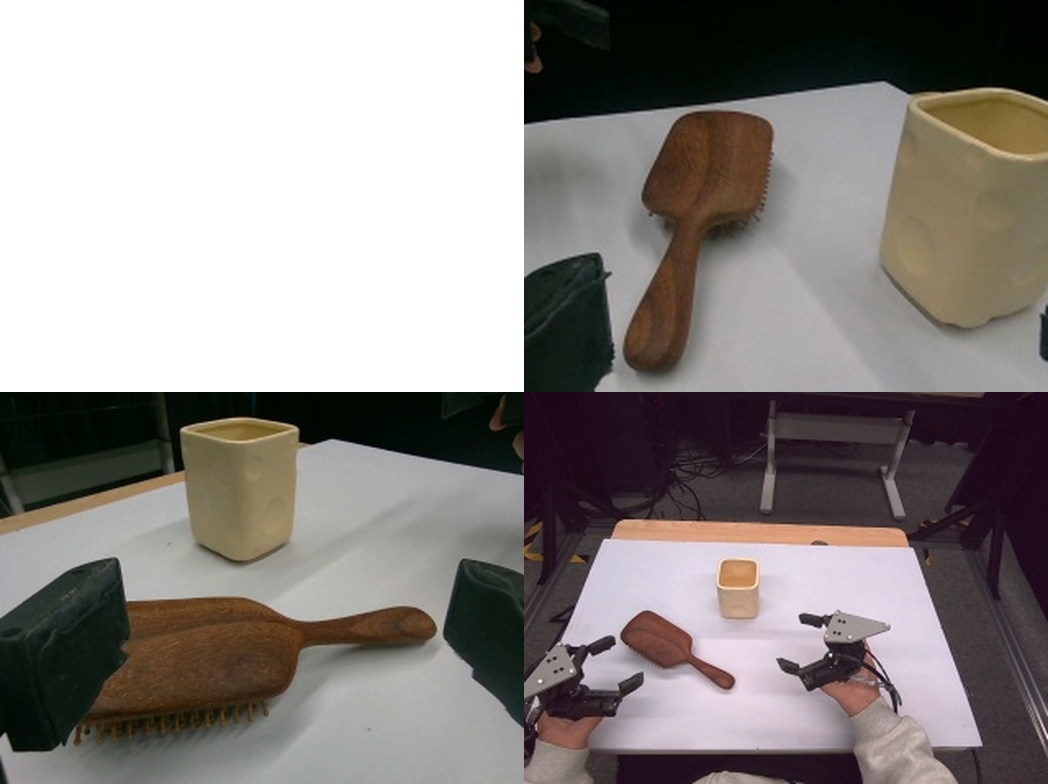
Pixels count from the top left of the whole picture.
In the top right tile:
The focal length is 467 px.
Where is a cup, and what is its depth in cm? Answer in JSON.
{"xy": [987, 208], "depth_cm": 21.2}
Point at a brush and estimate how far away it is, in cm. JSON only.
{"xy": [702, 185], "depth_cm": 30.6}
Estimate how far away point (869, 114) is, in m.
0.524
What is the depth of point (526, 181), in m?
0.380
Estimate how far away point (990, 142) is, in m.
0.282
